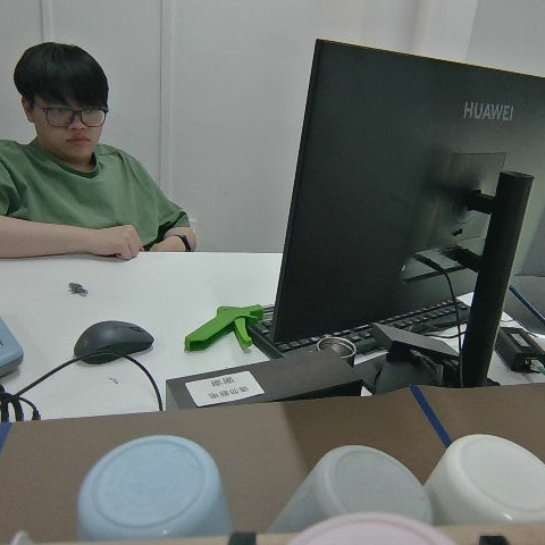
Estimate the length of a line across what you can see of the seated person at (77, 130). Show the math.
Actual size: about 45.1 cm
Endpoints: (77, 45), (77, 253)
Size in pixels = 253 - 45 = 208 px
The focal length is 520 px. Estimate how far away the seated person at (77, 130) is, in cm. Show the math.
Depth = focal length * actual size / size in pixels = 520 * 45.1 / 208 = 112.8 cm
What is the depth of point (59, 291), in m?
0.925
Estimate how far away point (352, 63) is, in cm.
48.3
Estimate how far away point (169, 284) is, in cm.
100.3
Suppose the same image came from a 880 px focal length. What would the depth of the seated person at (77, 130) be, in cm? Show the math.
Depth = focal length * actual size / size in pixels = 880 * 45.1 / 208 = 190.8 cm
